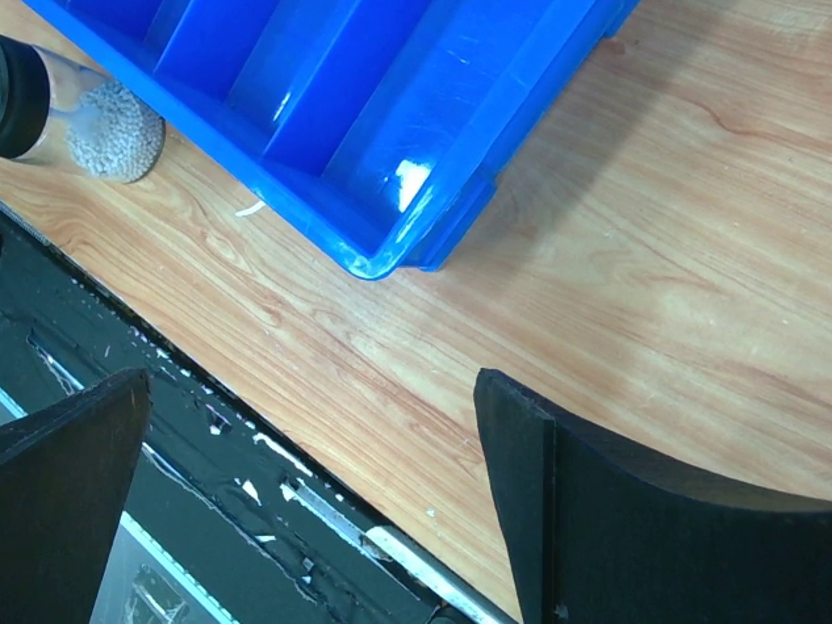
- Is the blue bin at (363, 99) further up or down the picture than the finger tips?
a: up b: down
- a
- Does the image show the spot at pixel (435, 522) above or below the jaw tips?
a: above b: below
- b
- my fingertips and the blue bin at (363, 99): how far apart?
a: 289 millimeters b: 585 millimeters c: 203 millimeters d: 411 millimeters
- c
